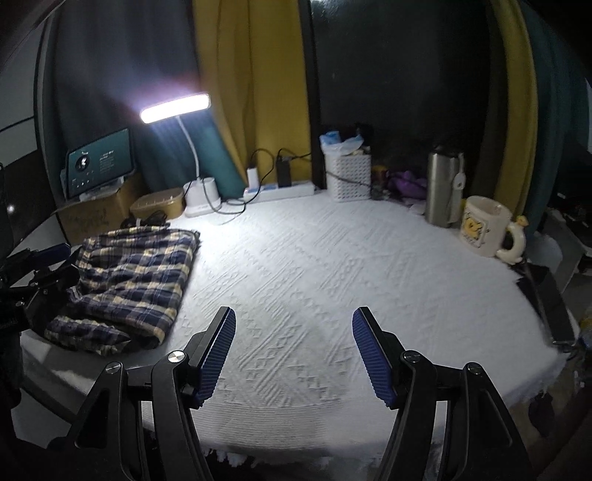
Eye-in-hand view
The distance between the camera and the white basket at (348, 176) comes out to 50.2 cm.
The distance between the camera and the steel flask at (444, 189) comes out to 34.8 cm.
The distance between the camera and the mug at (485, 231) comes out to 28.1 cm.
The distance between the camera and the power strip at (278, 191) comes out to 58.5 cm.
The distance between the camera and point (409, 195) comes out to 48.5 cm.
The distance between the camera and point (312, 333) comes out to 24.9 cm.
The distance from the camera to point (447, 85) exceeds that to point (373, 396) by 25.2 cm.
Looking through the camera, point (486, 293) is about 24.0 cm away.
